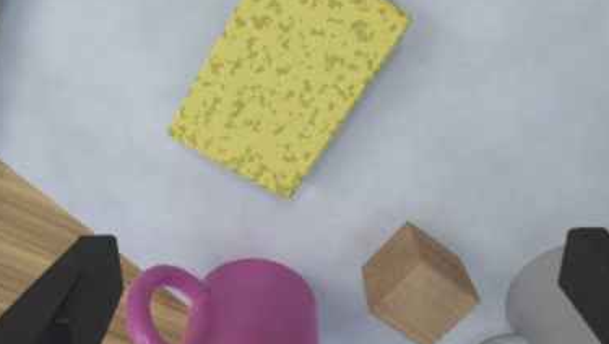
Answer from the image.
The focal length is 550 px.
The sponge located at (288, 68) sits 21.8 cm from the camera.
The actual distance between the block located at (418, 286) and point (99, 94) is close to 16.9 cm.
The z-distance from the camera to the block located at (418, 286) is 25.2 cm.
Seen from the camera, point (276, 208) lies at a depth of 27.5 cm.
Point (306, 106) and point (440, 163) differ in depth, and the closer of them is point (306, 106).
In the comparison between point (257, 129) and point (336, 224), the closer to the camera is point (257, 129).
